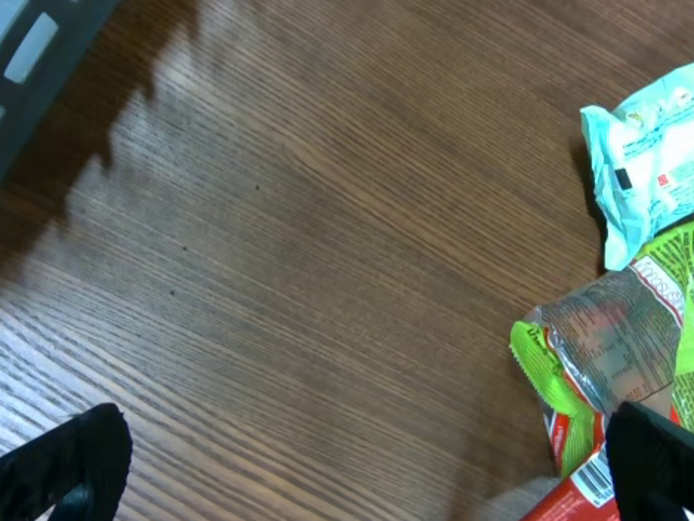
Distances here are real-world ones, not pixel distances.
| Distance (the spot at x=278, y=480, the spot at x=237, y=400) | 1.8 in |
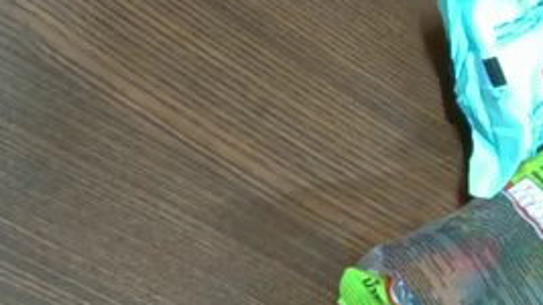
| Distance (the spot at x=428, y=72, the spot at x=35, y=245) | 6.5 in |
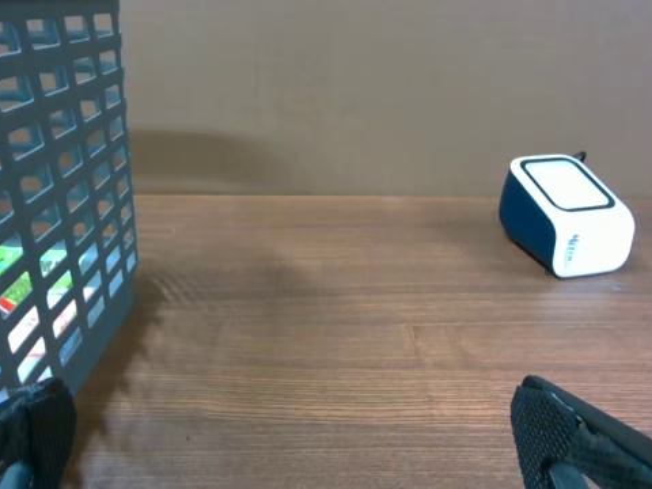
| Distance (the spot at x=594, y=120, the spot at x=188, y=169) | 21.2 in |
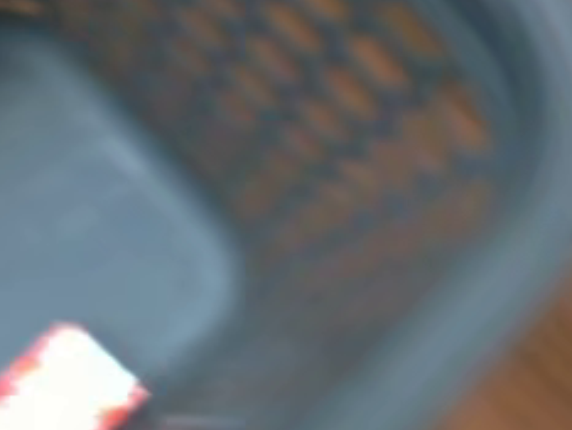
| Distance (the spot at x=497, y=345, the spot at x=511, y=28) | 3.7 in |
